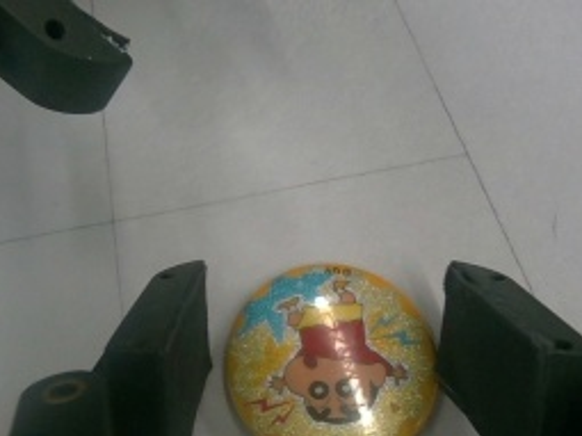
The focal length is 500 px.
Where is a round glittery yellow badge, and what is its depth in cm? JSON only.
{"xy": [332, 386], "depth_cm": 9.7}
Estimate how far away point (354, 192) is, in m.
0.124
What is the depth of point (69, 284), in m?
0.113
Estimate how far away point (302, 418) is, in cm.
9.5
